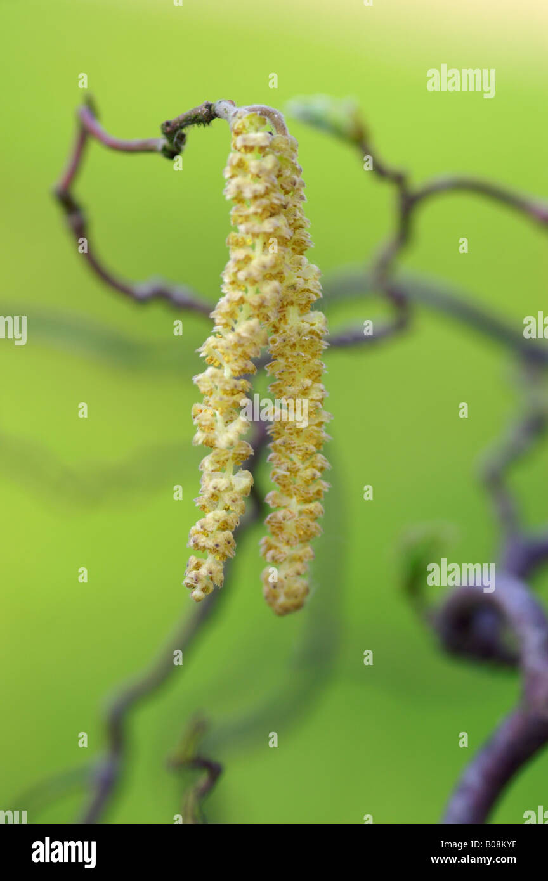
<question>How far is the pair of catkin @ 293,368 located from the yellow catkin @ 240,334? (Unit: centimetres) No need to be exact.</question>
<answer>~1 cm</answer>
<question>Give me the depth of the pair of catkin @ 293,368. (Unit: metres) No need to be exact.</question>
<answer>~0.16 m</answer>
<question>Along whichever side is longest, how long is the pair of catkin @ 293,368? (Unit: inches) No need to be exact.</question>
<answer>~2 in</answer>
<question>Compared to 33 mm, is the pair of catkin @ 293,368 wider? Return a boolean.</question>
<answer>false</answer>
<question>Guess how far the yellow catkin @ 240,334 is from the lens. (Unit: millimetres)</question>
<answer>~151 mm</answer>
